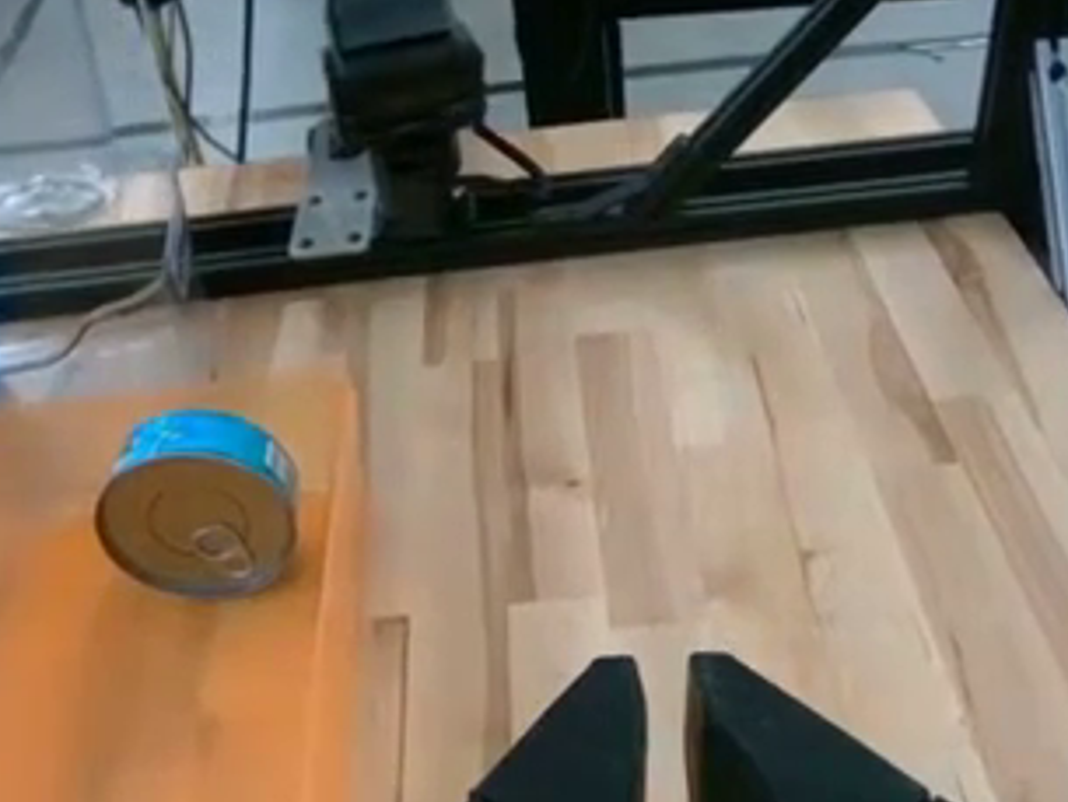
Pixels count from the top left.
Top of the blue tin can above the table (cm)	8.7
